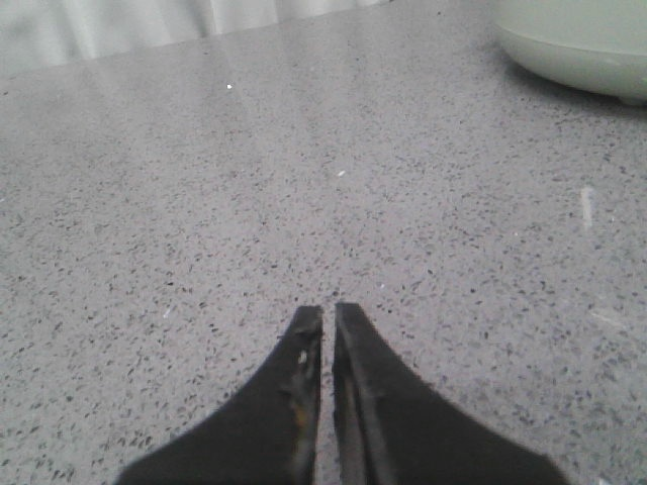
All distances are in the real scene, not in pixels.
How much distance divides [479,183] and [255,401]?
203 mm

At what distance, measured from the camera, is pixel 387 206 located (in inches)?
9.69

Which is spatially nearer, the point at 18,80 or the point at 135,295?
the point at 135,295

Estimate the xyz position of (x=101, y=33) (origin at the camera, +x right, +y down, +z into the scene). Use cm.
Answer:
(-27.2, -23.0, 61.4)

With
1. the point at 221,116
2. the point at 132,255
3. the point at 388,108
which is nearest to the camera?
the point at 132,255

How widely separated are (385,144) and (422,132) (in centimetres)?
2.5

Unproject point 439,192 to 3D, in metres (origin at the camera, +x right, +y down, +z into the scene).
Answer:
(0.057, -0.015, 0.249)

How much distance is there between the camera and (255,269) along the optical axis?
0.731 feet

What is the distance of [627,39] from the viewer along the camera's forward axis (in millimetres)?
246

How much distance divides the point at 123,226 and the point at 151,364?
110mm

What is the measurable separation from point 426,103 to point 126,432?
26.9 centimetres

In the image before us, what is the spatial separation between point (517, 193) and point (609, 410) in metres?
0.116

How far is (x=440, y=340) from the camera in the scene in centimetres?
17.3

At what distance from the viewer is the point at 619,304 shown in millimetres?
173

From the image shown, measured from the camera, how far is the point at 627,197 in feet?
0.720

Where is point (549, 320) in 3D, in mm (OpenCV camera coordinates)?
(77, 34, 172)

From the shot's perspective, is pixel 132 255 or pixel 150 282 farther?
pixel 132 255

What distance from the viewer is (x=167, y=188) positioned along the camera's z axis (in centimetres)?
30.2

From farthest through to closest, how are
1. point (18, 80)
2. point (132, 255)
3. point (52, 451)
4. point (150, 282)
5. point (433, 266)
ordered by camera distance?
point (18, 80) → point (132, 255) → point (150, 282) → point (433, 266) → point (52, 451)

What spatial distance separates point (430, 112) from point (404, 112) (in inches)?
0.67

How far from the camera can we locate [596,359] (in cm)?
15.7

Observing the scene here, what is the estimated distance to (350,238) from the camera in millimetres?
230

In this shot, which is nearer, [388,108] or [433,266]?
[433,266]
